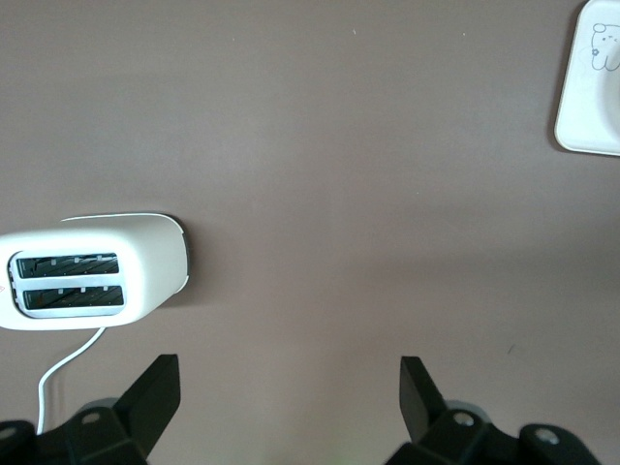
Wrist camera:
depth to point (x=31, y=294) - 19.0 in
closer one (point (x=415, y=120), point (x=156, y=392)) - point (x=156, y=392)
point (x=347, y=16) depth value - 21.8 in
camera depth of point (x=436, y=213) - 23.6 in
distance from camera to point (x=156, y=152) - 23.3 in
depth reading for point (x=325, y=356) - 25.4 in
